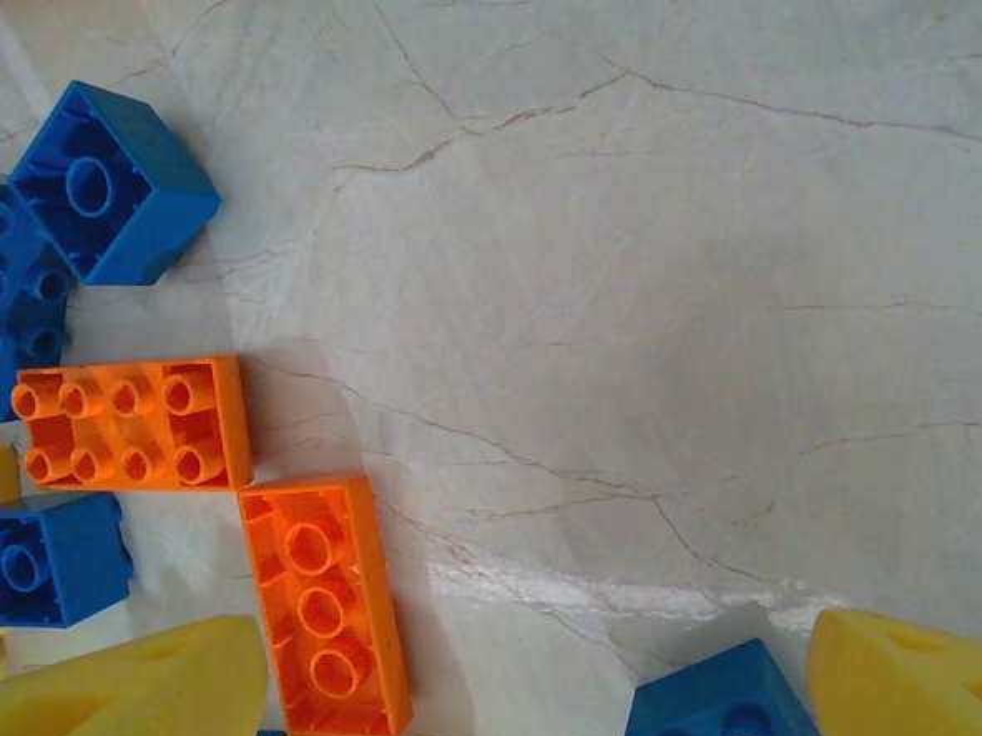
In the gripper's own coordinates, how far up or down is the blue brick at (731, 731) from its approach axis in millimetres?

34 millimetres down

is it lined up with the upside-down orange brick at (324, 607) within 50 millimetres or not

no

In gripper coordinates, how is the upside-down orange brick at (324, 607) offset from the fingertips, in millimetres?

51 millimetres to the left, 44 millimetres down and 53 millimetres forward

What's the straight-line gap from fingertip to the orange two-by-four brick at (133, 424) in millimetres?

118 millimetres

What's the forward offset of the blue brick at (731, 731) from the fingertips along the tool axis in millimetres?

12 millimetres

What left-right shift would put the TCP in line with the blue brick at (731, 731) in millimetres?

37 millimetres to the right

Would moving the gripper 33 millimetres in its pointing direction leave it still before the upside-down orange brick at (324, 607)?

yes

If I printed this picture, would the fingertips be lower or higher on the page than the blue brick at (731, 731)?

higher

